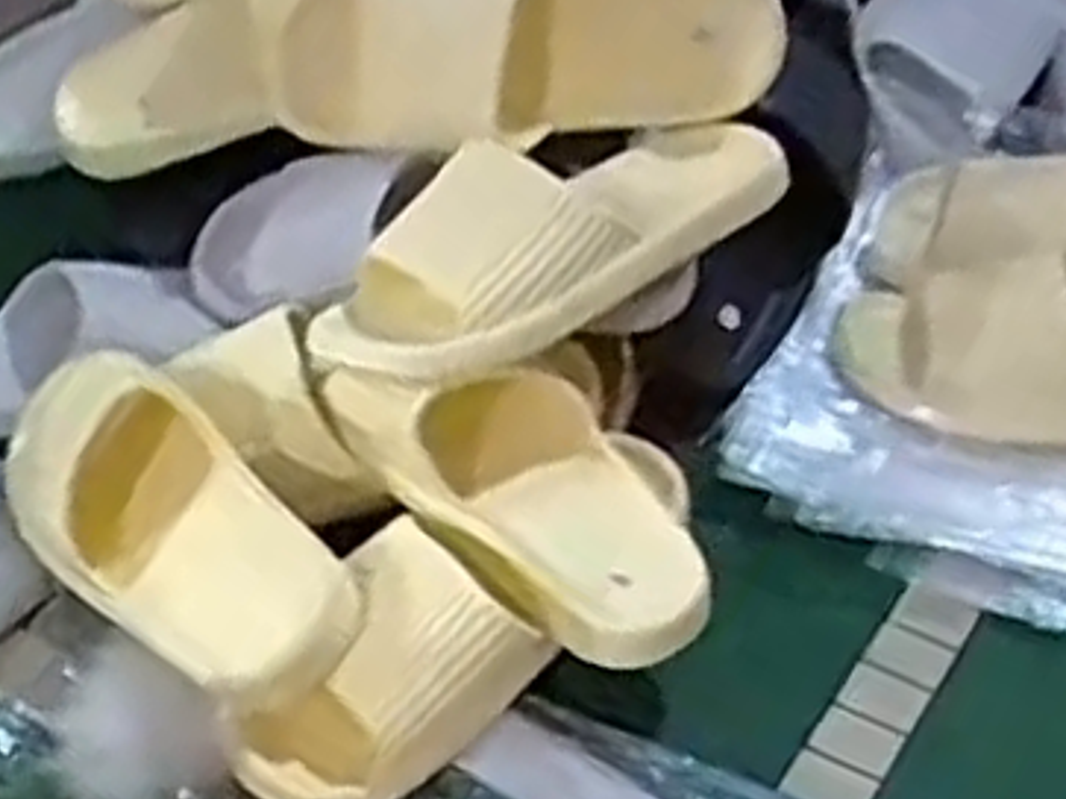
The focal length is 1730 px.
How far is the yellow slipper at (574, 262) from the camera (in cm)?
85.7
